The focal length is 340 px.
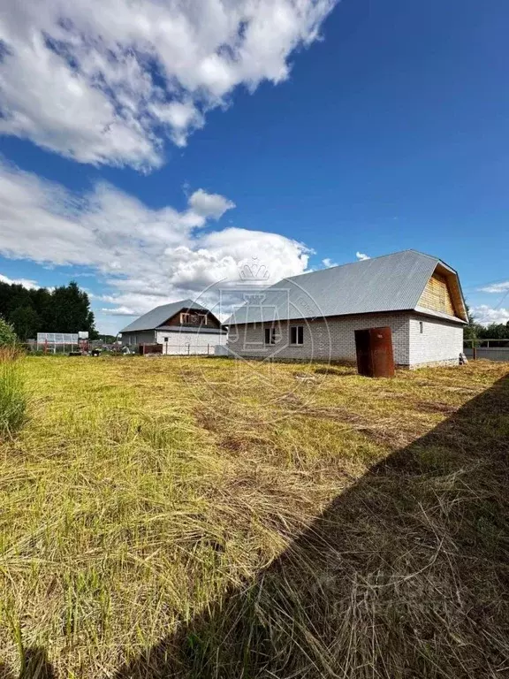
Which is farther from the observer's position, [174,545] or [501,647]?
[174,545]

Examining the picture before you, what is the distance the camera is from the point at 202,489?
2691 mm

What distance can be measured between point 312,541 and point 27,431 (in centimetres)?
333

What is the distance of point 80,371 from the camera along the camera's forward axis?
1112 centimetres

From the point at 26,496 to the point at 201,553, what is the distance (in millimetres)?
1450

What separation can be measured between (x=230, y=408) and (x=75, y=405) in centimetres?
239

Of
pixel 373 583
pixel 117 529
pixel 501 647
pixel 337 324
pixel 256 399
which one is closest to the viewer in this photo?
pixel 501 647

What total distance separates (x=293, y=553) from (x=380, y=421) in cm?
320

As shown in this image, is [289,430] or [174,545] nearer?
[174,545]

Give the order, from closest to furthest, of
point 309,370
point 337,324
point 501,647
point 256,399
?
point 501,647 → point 256,399 → point 309,370 → point 337,324

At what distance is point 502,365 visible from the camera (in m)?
14.7

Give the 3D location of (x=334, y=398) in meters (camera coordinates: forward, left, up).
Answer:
(6.47, -1.54, -1.13)

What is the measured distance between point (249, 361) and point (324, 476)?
14876 mm

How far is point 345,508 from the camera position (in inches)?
96.4

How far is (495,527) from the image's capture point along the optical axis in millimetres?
2225

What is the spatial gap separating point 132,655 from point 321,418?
3783mm

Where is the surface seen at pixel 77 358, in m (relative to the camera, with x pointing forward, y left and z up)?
(22.09, 11.66, -1.25)

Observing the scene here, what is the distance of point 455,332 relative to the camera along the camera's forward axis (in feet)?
56.1

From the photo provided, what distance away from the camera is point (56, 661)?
4.45 feet

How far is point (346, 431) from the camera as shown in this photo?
4195 millimetres

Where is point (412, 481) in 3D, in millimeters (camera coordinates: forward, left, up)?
(2852, -1340, -1205)

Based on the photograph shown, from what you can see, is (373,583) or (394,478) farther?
(394,478)

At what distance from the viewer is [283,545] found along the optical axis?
6.59ft
